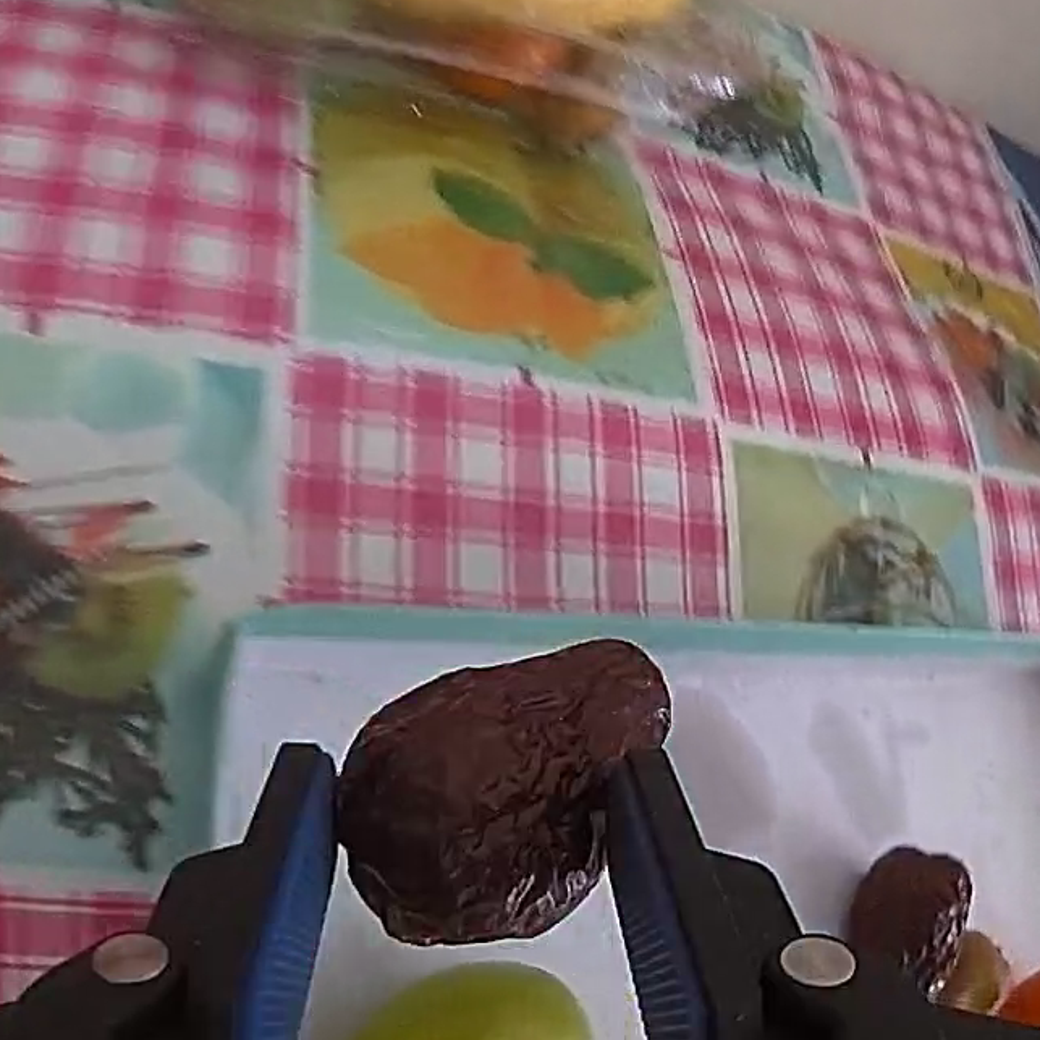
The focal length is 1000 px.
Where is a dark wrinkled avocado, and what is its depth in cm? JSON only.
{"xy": [474, 783], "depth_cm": 10.4}
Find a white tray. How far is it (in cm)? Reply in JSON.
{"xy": [825, 746], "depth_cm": 24.5}
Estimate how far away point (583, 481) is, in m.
0.243
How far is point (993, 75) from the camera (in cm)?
43.8
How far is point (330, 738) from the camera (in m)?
0.195
